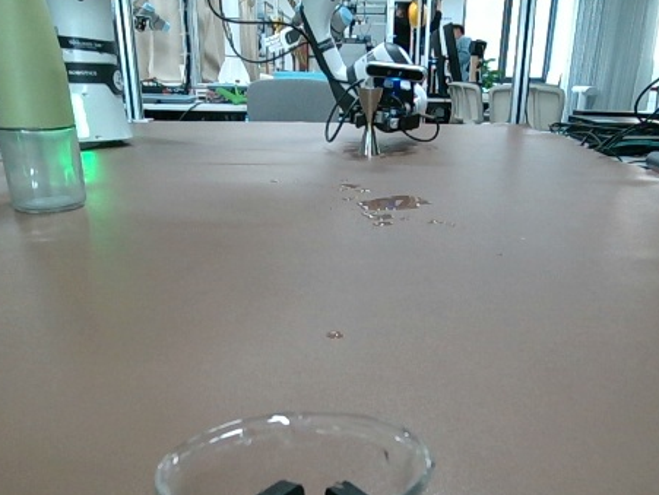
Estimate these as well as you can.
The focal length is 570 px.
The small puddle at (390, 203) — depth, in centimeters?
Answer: approximately 65.3 centimeters
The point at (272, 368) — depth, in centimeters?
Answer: approximately 28.3 centimeters
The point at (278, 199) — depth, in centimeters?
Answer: approximately 66.8 centimeters
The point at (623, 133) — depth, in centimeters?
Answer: approximately 120.0 centimeters
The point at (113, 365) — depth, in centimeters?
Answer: approximately 28.6 centimeters
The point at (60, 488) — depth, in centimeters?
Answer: approximately 19.9 centimeters
